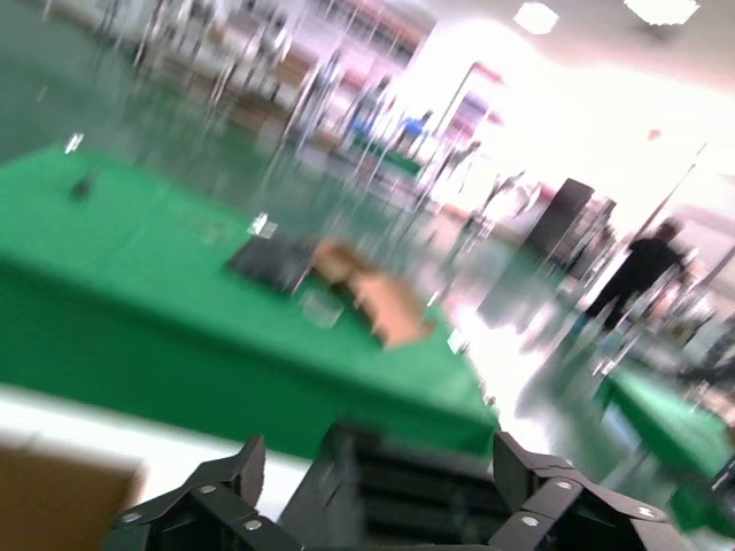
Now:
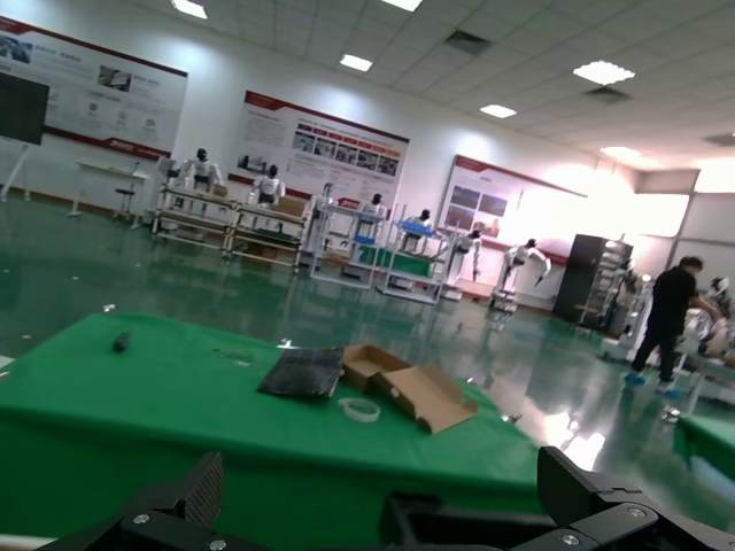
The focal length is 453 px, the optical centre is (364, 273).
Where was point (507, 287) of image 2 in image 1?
[485, 213]
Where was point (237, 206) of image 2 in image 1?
[233, 52]
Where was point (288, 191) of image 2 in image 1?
[293, 48]
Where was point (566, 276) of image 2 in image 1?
[545, 216]
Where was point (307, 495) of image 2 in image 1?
[252, 382]
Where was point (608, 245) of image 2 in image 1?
[593, 196]
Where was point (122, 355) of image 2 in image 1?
[83, 201]
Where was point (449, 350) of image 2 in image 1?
[415, 259]
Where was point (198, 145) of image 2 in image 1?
out of view
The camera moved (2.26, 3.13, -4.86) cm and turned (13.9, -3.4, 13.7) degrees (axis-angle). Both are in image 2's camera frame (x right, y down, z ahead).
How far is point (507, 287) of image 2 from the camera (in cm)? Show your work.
Same point in image 1: (485, 213)
Lens distortion: small
Without the rotation = (485, 213) rotated by (-13.9, 3.4, -13.7) degrees = (508, 292)
Shift in y = 292 − 287 = 5 px, too small to triangulate
Estimated depth ≈ 910.9 cm
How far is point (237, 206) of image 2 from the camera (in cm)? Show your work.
Same point in image 1: (233, 52)
Lens distortion: small
Without the rotation = (233, 52) rotated by (-13.9, 3.4, -13.7) degrees = (238, 207)
Shift in x = 238 − 237 = 1 px, too small to triangulate
Estimated depth ≈ 694.3 cm
